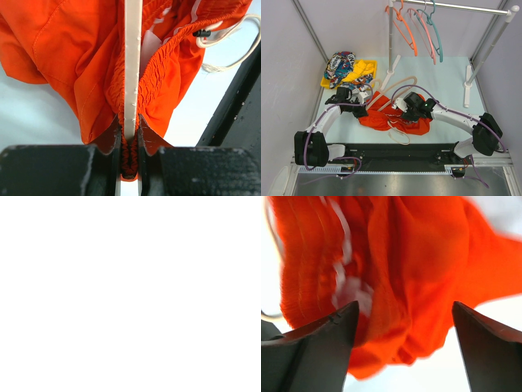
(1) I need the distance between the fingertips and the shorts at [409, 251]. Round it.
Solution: 5 cm
